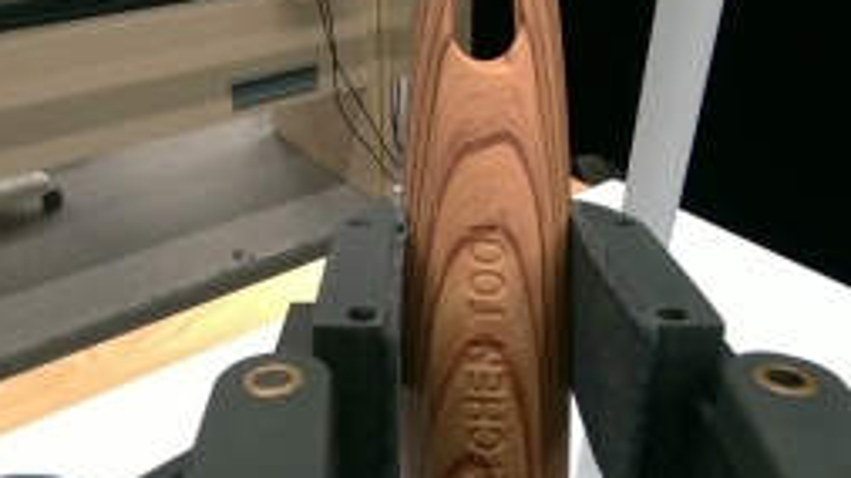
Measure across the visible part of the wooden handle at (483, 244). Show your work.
True size ≈ 2.0 cm
Edges: (412, 244), (563, 244)
Apparent size = 563 - 412 = 151 px
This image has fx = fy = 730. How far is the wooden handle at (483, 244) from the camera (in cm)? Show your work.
Distance from the camera = focal length · true size / apparent size = 730 · 2.0 / 151 = 9.7 cm
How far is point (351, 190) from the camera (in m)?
1.961
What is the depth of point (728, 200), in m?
1.149
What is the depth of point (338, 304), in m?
0.080
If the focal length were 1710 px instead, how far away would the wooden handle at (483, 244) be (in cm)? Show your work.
Distance from the camera = focal length · true size / apparent size = 1710 · 2.0 / 151 = 22.6 cm
